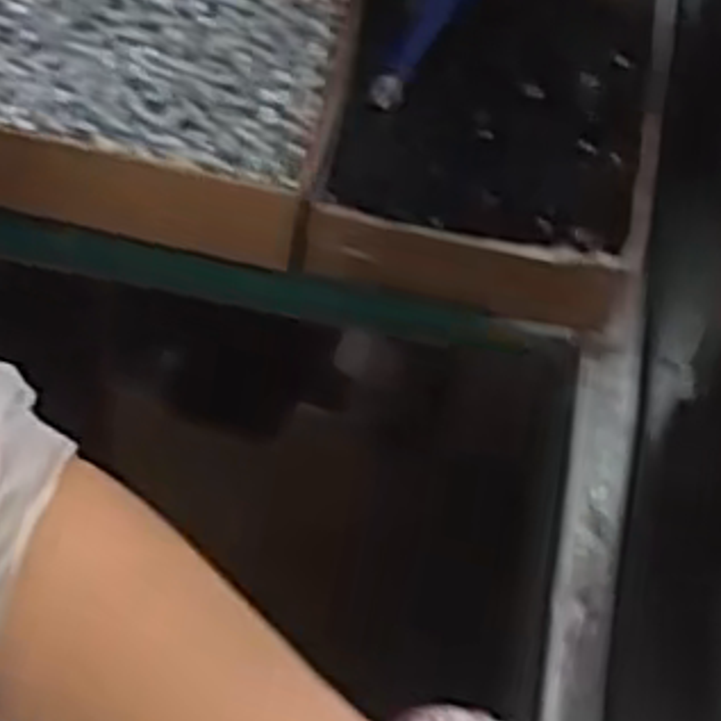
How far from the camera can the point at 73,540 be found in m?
0.449

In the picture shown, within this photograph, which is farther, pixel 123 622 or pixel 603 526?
pixel 603 526

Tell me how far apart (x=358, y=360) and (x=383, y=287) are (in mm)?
452

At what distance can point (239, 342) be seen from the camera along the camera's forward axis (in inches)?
42.76

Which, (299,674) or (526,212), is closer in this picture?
(299,674)

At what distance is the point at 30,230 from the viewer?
62.9cm

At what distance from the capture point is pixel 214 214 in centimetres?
60.0

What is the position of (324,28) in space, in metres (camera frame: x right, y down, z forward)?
(-0.016, -0.143, 0.644)

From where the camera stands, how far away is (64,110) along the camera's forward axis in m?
0.613

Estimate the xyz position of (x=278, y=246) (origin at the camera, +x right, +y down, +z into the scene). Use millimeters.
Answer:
(-33, -46, 606)

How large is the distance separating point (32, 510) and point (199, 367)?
64.6 centimetres

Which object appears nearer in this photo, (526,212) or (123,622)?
(123,622)

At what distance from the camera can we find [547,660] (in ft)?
1.775

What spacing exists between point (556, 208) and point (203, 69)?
0.527ft

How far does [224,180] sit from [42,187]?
79 millimetres

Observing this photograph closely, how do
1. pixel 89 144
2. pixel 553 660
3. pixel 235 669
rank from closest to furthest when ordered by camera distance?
pixel 235 669
pixel 553 660
pixel 89 144

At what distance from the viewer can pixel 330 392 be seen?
3.567ft

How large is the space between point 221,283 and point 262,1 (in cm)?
12.6

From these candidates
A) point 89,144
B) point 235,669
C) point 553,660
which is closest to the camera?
point 235,669

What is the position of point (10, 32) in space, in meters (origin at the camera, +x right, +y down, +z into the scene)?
(-0.148, -0.138, 0.629)

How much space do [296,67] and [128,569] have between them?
270 mm

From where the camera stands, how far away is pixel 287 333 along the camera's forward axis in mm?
1078

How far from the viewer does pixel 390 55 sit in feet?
2.074
